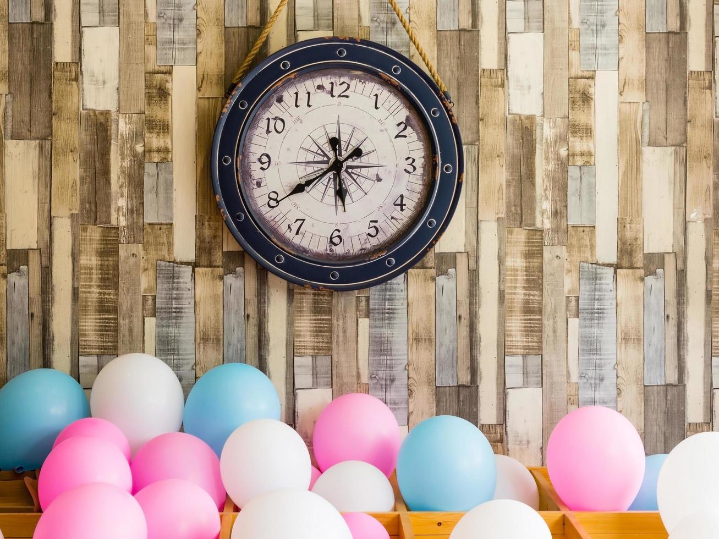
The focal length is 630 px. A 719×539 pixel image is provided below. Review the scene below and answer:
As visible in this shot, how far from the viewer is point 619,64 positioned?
2072 mm

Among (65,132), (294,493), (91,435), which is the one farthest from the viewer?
(65,132)

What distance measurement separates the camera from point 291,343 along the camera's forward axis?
2049 millimetres

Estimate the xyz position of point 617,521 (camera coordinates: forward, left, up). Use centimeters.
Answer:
(161, -65, -64)

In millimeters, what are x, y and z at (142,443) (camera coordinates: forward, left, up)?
(1798, 628, -503)

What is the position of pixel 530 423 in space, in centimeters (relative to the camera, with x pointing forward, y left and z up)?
(211, -57, -51)

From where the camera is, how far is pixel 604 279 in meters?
2.10

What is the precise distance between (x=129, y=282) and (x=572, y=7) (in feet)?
5.55

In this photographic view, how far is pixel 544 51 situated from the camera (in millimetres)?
2052

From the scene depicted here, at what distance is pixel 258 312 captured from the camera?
2.03 meters

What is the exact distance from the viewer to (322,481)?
5.48ft

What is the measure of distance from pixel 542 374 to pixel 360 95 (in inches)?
42.9

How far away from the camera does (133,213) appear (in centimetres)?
199

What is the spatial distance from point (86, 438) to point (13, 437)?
354 millimetres

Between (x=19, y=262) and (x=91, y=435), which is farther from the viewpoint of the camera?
(x=19, y=262)

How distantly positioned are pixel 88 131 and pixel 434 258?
118 centimetres

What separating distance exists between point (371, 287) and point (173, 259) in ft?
2.13

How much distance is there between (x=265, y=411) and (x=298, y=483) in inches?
11.2

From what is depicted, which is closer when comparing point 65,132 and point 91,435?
point 91,435

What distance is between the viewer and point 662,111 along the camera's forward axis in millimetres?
2088

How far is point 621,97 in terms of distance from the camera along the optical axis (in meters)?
2.08

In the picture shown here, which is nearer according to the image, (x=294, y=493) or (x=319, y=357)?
(x=294, y=493)

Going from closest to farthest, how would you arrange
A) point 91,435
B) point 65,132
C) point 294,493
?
point 294,493 → point 91,435 → point 65,132
